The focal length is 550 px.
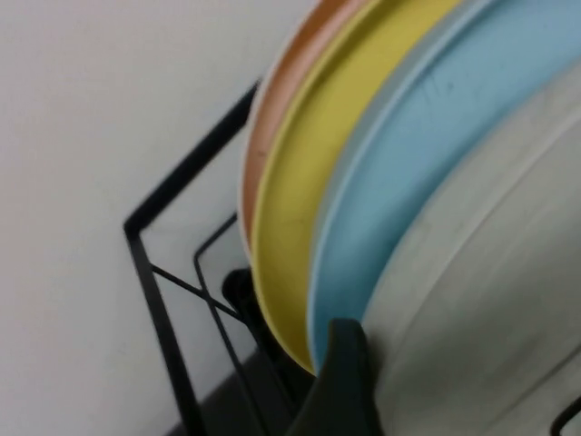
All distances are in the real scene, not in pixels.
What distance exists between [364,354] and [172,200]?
24.9cm

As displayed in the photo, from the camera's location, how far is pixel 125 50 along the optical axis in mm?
270

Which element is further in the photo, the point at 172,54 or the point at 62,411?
the point at 62,411

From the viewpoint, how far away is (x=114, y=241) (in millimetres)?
331

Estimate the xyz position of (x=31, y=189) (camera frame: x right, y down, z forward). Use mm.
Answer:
(-135, -19, 292)

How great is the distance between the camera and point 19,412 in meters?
0.387

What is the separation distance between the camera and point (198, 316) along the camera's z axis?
0.401 meters

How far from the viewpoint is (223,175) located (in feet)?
1.098

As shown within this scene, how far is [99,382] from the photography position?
0.400m

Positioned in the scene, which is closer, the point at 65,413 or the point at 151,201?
the point at 151,201

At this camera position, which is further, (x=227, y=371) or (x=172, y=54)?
(x=227, y=371)

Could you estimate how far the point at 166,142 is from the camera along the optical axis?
1.003ft

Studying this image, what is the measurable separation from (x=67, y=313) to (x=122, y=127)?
5.24 inches

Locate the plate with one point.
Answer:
(490, 273)

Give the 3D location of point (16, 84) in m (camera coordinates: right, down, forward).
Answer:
(-0.127, -0.066, 0.259)

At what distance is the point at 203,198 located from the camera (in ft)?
1.106

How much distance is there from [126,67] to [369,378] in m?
0.234

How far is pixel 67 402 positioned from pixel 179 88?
24.9cm
